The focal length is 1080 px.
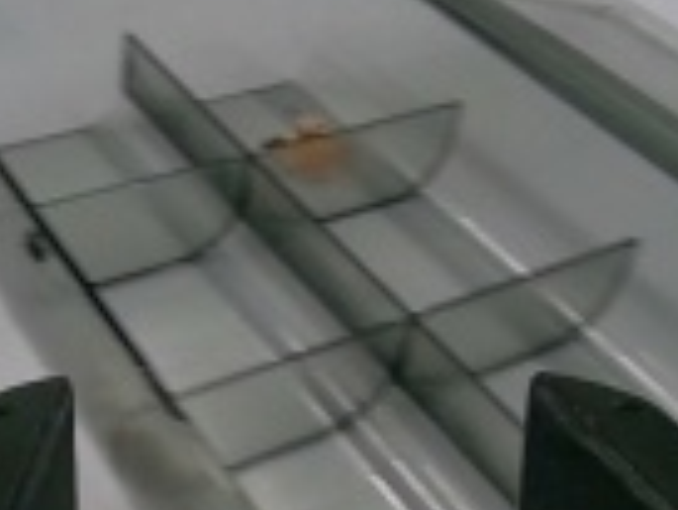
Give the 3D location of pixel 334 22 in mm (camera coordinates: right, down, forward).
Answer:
(-3, -62, 302)

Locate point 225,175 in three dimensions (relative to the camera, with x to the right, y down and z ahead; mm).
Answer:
(-25, -17, 236)

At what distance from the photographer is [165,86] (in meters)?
0.261

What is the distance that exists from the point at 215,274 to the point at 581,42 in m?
0.179

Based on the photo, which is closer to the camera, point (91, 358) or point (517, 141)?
point (91, 358)

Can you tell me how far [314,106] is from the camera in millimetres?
308

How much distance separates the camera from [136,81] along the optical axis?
0.273 metres

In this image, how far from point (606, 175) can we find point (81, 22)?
0.415 ft

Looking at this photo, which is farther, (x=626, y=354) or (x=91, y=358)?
(x=626, y=354)

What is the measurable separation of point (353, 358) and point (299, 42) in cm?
13.4

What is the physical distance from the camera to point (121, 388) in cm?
16.6

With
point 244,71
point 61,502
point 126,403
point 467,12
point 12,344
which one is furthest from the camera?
point 244,71

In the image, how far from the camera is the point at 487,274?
255 mm

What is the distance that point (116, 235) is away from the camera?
227 millimetres

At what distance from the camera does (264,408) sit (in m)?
0.192

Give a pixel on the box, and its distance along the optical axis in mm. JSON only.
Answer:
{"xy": [329, 289], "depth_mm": 223}

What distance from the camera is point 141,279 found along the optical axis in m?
0.237

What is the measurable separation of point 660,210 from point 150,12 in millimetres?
130
